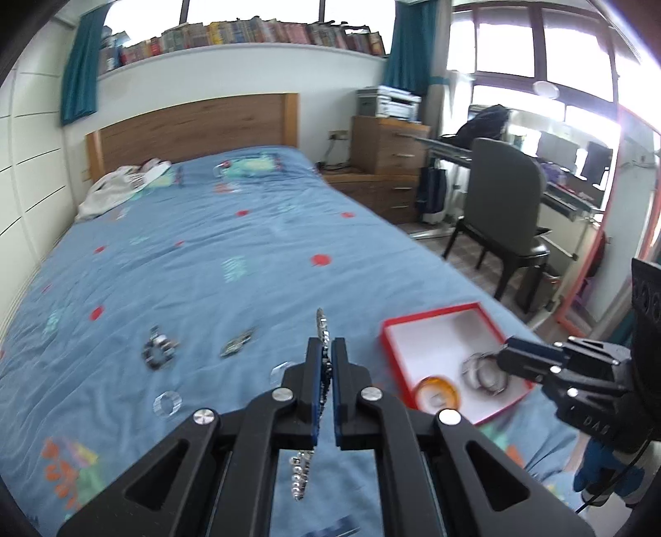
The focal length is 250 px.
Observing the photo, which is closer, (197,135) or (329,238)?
(329,238)

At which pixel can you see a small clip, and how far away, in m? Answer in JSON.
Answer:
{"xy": [238, 345], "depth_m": 0.375}

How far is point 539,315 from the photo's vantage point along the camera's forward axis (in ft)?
3.70

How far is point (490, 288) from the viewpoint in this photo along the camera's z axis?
1.35 m

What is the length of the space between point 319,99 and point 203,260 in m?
1.65

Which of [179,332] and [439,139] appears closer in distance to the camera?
[179,332]

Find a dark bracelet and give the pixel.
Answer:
(159, 351)

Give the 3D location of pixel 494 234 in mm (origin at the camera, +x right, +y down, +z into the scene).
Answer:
(751, -198, 949)

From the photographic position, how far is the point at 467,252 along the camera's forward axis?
1.70 m

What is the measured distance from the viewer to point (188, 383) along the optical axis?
306 mm

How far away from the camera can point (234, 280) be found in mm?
510

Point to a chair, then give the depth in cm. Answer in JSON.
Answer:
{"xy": [504, 215], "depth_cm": 86.6}

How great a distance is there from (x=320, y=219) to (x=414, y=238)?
4.007ft

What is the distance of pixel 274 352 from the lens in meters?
0.37

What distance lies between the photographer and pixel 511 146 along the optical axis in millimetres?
686

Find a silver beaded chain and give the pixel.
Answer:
(300,475)

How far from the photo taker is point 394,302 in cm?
47.6

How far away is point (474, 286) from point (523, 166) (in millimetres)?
602

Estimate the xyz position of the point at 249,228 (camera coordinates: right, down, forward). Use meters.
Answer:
(-0.229, -0.146, 0.714)

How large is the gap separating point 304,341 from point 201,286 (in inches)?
10.18

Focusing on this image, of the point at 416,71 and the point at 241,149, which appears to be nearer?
the point at 241,149

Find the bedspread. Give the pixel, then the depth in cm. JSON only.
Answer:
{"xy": [207, 256], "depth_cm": 58.0}
